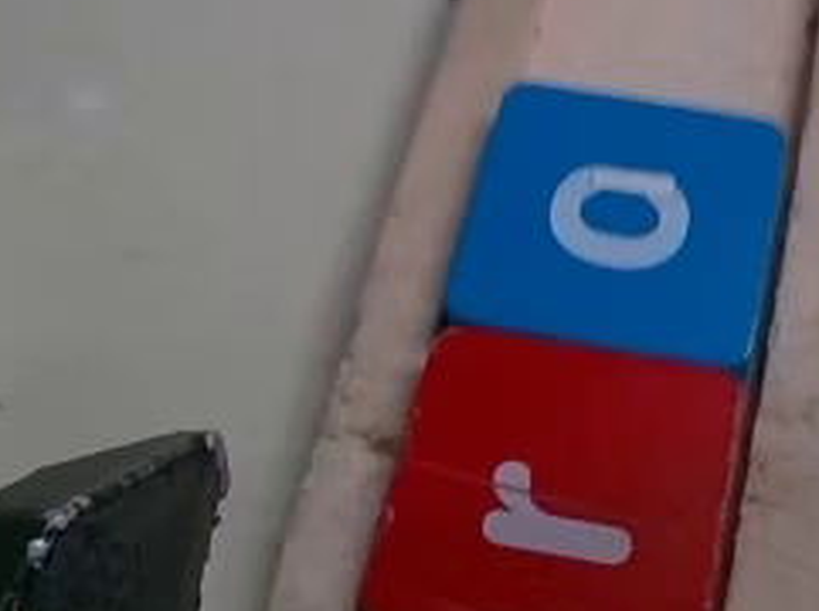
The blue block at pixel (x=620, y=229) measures 3 cm across.
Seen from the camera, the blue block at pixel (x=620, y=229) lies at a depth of 15 cm.
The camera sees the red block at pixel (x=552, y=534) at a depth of 13 cm.
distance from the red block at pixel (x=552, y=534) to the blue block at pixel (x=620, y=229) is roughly 4 cm
